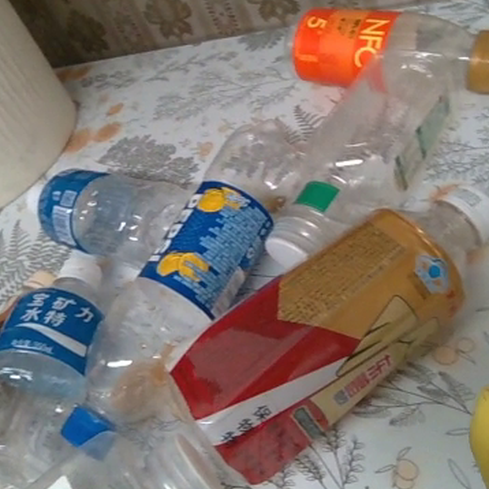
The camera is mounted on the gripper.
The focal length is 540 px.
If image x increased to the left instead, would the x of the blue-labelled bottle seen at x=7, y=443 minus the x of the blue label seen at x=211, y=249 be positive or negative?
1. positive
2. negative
1
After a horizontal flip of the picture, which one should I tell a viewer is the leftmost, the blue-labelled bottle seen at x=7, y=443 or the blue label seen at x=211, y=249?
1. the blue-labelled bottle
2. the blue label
2
